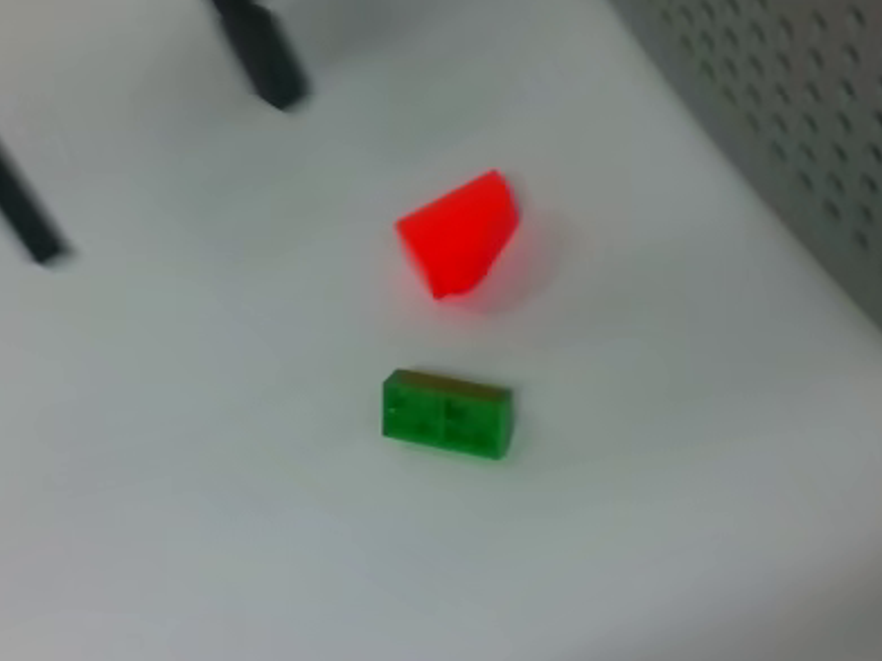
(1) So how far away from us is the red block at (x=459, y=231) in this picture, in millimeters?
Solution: about 362 mm
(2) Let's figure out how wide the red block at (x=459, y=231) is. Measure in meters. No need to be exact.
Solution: about 0.03 m
